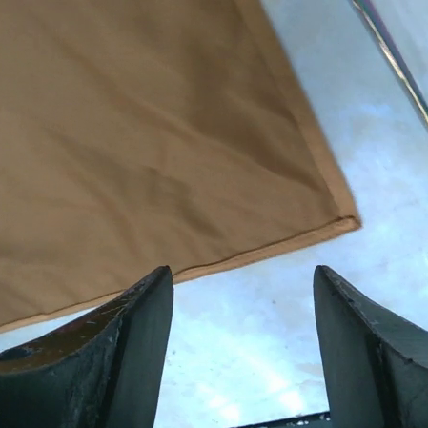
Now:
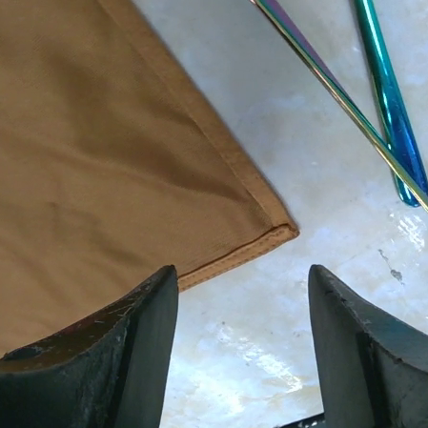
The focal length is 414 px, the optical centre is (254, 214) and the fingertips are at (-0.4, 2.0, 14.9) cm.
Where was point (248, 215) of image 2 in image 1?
[319, 204]
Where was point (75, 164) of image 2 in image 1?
[183, 137]
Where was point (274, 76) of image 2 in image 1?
[367, 86]
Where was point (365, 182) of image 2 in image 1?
out of view
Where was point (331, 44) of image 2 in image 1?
[421, 65]
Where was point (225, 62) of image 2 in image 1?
[330, 68]
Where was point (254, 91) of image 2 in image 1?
[348, 96]
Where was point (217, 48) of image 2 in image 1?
[326, 56]
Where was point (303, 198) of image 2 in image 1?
[371, 195]
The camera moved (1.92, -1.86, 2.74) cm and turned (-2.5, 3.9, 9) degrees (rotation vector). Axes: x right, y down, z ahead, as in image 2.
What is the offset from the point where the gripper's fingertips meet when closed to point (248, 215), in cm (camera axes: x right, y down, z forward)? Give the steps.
Match in image 1: (319, 204)
Lens distortion: small
Corrected for the turn = (319, 204) rotated by (2.5, -3.9, -9) degrees = (287, 178)
Disparity in x = 287 − 248 = 39 px
Pixels from centre = 287 − 254 = 33 px
Depth = (focal length × move right − pixels from centre × move ahead) / disparity = (414 × 1.92 − 33 × 2.74) / 39 = (794.88 − 90.42) / 39 = 704.46 / 39 = 18.1 cm
Right of the camera = (x − centre x) × depth / focal length = (248 − 254) × 18.1 / 414 = -0.3 cm
Down from the camera = (y − centre y) × depth / focal length = (215 − 214) × 18.1 / 414 = 0.0 cm
Offset = (right, down, depth) − fingertips = (-0.3, 0.0, 18.1) − (-0.4, 2.0, 14.9) = (0.1, -2.0, 3.2) cm
Is that point where the fingertips would close? no
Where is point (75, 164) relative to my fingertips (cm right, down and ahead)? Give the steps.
Match in image 1: (183, 137)
Lens distortion: small
Corrected for the turn = (183, 137) rotated by (2.5, -3.9, -9) degrees = (140, 132)
Disparity in x = 140 − 75 = 65 px
Pixels from centre = 140 − 254 = -114 px
Depth = (focal length × move right − pixels from centre × move ahead) / disparity = (414 × 1.92 − (-114) × 2.74) / 65 = (794.88 − (-312.36)) / 65 = 1107.24 / 65 = 17.0 cm
Right of the camera = (x − centre x) × depth / focal length = (75 − 254) × 17.0 / 414 = -7.4 cm
Down from the camera = (y − centre y) × depth / focal length = (164 − 214) × 17.0 / 414 = -2.1 cm
Offset = (right, down, depth) − fingertips = (-7.4, -2.1, 17.0) − (-0.4, 2.0, 14.9) = (-7.0, -4.1, 2.1) cm
Is that point where the fingertips would close? no
